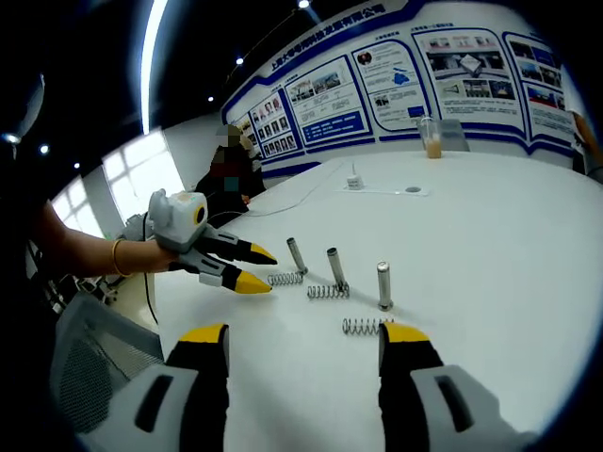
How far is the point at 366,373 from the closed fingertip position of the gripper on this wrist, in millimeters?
77

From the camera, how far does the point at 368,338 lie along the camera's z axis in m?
0.165

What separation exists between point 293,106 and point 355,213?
2850 millimetres

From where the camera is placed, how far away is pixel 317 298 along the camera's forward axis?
0.774 ft

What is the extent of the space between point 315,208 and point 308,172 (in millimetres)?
562

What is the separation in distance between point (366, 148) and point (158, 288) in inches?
97.51

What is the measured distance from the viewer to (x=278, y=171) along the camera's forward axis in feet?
12.276

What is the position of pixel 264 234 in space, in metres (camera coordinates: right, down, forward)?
(-0.097, 0.005, 0.466)

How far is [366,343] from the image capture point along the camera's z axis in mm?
161

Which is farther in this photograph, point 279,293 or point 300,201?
point 300,201

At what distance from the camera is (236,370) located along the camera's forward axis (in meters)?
0.166

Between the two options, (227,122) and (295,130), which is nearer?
(295,130)

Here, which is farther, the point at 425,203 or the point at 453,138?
the point at 453,138

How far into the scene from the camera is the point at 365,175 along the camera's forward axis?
661 mm

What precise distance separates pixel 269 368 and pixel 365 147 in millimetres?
2525

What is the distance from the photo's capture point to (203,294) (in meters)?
0.315

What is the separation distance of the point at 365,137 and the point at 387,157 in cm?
156.6

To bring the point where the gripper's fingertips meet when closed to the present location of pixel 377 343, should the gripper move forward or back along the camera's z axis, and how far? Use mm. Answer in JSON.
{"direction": "forward", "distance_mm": 31}

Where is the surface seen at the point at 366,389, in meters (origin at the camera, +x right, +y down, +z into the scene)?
(0.051, 0.129, 0.119)

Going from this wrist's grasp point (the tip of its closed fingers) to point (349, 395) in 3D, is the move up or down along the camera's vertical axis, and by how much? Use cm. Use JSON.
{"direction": "down", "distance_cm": 7.2}

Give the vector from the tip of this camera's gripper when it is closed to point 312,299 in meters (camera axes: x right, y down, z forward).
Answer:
(0.005, 0.022, 0.112)

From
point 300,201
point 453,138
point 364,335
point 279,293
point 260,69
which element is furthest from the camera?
point 260,69

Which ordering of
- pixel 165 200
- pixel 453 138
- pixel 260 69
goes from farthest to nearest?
pixel 260 69 → pixel 453 138 → pixel 165 200

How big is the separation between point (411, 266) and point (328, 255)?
11.4 centimetres

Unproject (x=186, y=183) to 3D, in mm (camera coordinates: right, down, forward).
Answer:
(-2807, -1177, 3979)

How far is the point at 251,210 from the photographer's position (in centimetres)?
70.7

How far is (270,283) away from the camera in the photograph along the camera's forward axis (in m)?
0.290
